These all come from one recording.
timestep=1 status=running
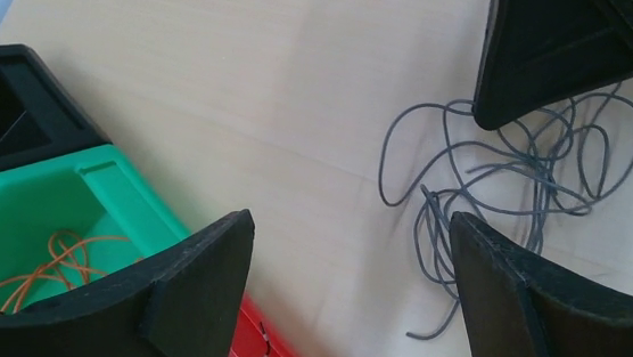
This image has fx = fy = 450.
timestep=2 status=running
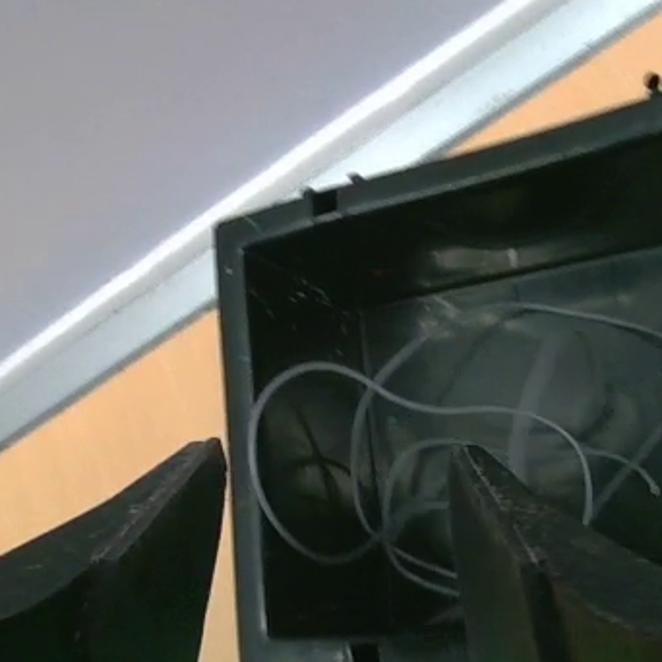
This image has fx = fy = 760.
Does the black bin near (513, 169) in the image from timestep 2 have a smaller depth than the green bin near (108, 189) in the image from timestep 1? Yep.
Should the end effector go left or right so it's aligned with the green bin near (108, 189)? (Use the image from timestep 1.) Left.
